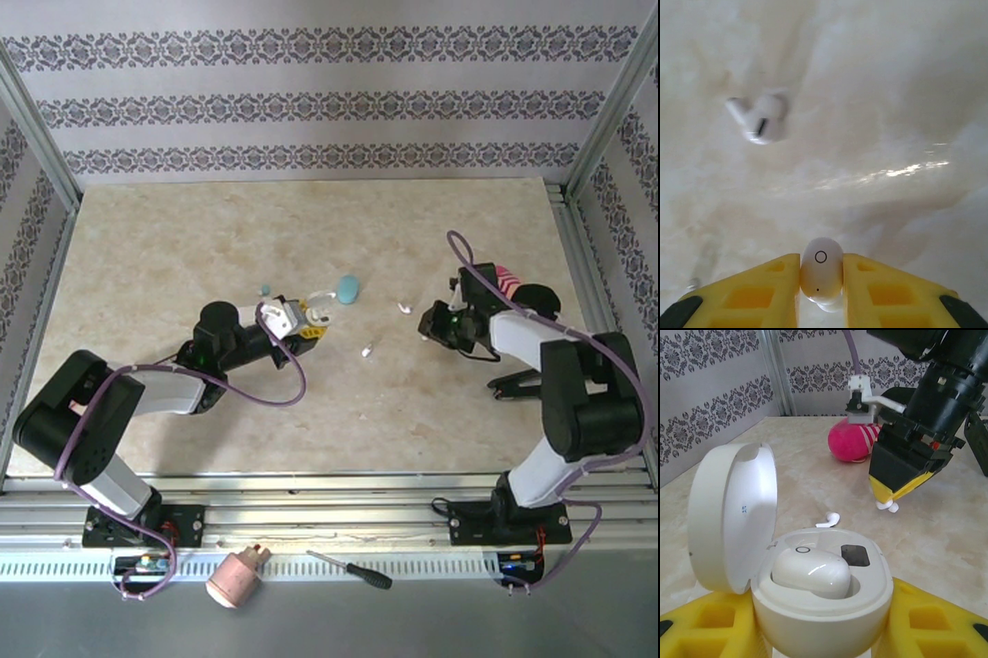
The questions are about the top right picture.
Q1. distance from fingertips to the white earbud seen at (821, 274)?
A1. about 0.005 m

